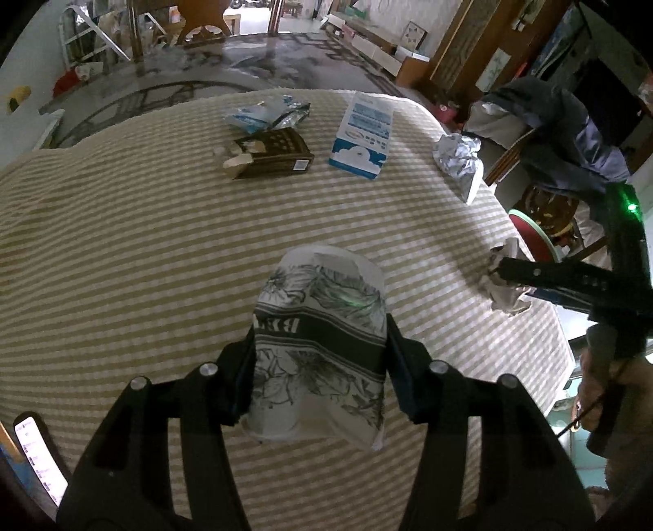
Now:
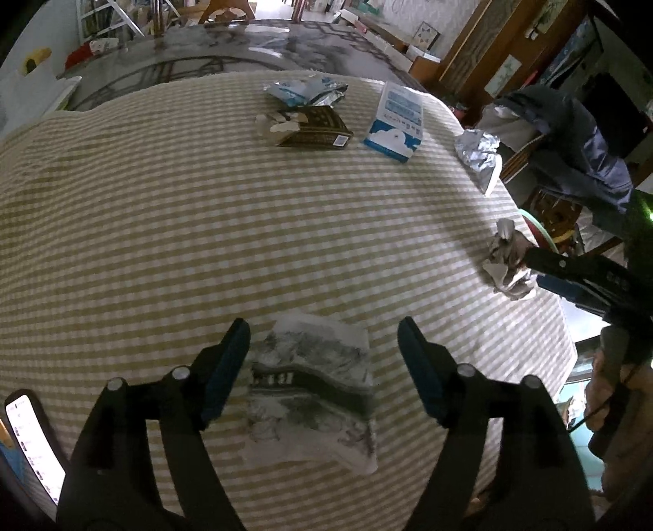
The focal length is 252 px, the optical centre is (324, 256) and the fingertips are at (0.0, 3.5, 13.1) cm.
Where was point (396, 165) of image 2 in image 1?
[364, 183]
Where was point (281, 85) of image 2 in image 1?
[241, 112]
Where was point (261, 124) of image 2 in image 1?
[218, 158]
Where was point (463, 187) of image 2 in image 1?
[441, 197]
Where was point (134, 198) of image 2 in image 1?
[109, 239]
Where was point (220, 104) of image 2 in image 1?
[186, 136]
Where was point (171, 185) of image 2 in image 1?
[140, 225]
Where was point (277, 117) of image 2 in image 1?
[233, 149]
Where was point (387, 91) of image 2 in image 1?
[353, 104]
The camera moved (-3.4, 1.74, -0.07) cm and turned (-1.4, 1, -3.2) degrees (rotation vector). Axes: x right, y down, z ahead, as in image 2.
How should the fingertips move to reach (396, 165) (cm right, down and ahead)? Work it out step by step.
In image 1: (364, 183)
Lens distortion: too large to triangulate
Depth ≈ 23.5 cm
Right of the camera ≈ 7.3 cm
Down from the camera ≈ -9.1 cm
Offset = (right, down, depth) - fingertips = (7.3, -9.1, 23.5) - (0.0, 3.5, 13.1) = (7.3, -12.6, 10.4) cm
Is that point where the fingertips would close? no
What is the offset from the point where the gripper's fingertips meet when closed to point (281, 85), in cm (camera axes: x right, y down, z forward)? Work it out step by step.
In image 1: (241, 112)
Lens distortion: too large to triangulate
Depth ≈ 20.1 cm
Right of the camera ≈ -4.2 cm
Down from the camera ≈ -16.5 cm
Offset = (right, down, depth) - fingertips = (-4.2, -16.5, 20.1) - (0.0, 3.5, 13.1) = (-4.2, -20.0, 7.0) cm
Is that point where the fingertips would close? no
